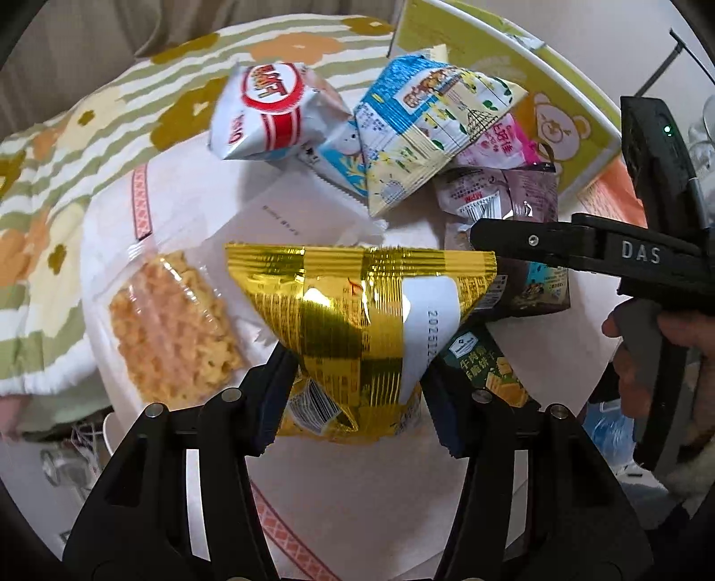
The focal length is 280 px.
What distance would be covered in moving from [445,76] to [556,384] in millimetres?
240

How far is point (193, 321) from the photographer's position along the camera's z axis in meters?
0.121

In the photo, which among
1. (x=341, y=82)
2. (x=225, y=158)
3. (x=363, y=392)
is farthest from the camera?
(x=341, y=82)

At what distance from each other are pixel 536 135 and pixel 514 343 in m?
0.192

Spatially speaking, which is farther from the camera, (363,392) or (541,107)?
(541,107)

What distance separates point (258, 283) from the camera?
0.076 meters

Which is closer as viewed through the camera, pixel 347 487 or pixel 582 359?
pixel 347 487

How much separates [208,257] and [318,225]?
77 mm

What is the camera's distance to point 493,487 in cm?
3.9

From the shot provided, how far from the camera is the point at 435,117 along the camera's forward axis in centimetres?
13.2

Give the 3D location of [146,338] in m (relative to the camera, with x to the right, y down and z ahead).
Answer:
(-0.115, 0.034, 0.114)

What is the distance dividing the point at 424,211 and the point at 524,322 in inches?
4.81

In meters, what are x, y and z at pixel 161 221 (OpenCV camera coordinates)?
(-0.157, -0.043, 0.176)

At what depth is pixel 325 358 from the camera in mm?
79

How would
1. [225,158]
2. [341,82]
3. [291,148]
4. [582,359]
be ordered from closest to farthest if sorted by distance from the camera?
[225,158], [291,148], [582,359], [341,82]

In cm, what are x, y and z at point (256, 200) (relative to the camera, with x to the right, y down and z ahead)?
(-6.2, -4.6, 15.6)

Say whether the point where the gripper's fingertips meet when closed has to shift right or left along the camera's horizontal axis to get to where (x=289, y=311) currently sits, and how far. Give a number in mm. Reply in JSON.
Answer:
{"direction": "left", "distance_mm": 19}

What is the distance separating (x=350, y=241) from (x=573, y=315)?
8.57 inches

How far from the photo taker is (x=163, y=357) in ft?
0.377

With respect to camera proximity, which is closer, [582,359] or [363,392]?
[363,392]

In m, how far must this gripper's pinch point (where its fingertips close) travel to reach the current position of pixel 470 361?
0.085

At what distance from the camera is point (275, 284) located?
0.251 ft

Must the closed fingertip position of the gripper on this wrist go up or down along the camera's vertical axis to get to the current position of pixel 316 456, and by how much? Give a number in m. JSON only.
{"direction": "down", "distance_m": 0.074}

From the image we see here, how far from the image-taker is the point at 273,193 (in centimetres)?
16.0

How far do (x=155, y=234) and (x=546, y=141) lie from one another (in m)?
0.348

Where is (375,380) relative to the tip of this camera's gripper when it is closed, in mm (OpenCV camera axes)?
(6, -2, -48)

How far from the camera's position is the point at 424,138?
5.51 inches
